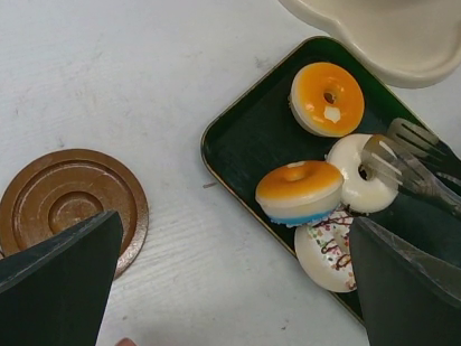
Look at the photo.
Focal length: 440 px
Is the fingertip distance to the cream donut seen at (368, 196) shorter than 40 centimetres? Yes or no? Answer: yes
The orange donut seen at (326, 95), relative to the gripper: left side or right side? Answer: right
How far forward must the end effector still travel before its fingertips come level with the sprinkled donut seen at (321, 242)? Round it. Don't use digits. Answer: nine centimetres
Is the sprinkled donut seen at (321, 242) found on the right side of the jaws from the camera's view? Yes or no? Answer: yes
How far must I push the gripper forward so the fingertips line up with the orange donut seen at (326, 95)? Round it. Don't use digits. Answer: twenty-two centimetres
